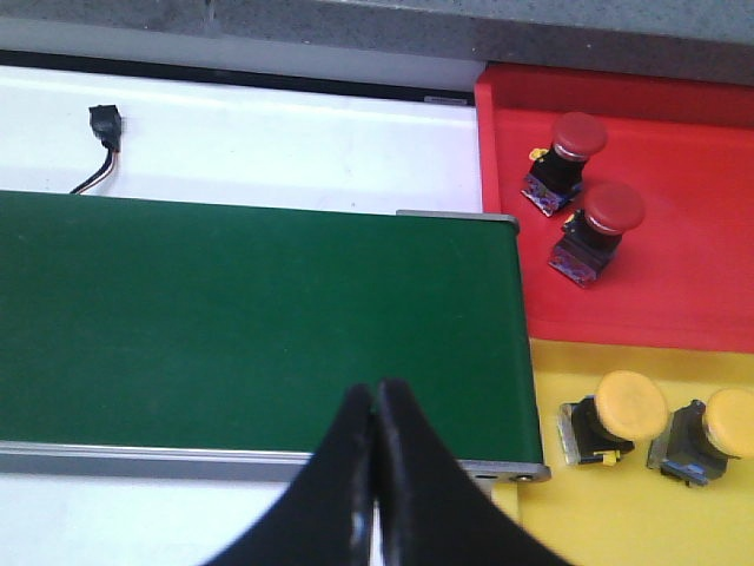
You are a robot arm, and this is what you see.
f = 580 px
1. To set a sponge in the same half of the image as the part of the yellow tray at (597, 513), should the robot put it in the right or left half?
right
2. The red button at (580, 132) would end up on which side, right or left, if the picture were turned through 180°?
left
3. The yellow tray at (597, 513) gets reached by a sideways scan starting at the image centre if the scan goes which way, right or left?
right
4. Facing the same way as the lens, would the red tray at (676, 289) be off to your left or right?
right
